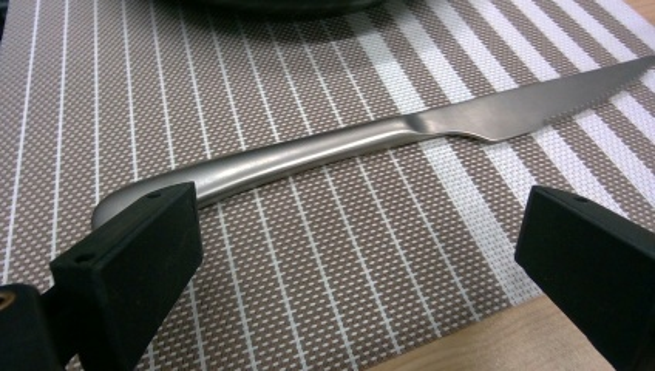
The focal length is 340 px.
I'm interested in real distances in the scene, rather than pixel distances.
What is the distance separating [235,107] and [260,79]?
0.70 inches

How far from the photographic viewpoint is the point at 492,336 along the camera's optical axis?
0.096m

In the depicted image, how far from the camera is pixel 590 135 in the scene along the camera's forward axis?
133 millimetres

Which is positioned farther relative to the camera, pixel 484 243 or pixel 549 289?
pixel 484 243

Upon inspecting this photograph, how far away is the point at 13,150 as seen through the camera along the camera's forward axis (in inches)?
4.77

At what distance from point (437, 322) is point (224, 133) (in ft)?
0.321

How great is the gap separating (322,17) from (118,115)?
0.102 meters

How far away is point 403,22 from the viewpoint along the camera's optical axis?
0.164m

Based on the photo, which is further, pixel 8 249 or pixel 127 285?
pixel 8 249

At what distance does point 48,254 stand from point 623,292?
0.484ft

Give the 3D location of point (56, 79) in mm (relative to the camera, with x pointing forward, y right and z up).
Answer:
(138, -113, 44)

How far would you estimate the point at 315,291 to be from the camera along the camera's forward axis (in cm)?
10.0

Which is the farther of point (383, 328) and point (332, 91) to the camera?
point (332, 91)

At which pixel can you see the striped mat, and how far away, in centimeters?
(309,255), 10.6 centimeters

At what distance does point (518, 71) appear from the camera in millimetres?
150

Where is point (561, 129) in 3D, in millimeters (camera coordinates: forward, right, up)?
(134, 94, 23)

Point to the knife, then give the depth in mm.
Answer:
[371, 142], 122 mm

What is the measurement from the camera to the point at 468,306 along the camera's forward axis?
3.92 inches

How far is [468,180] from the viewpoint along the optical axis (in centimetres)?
12.1
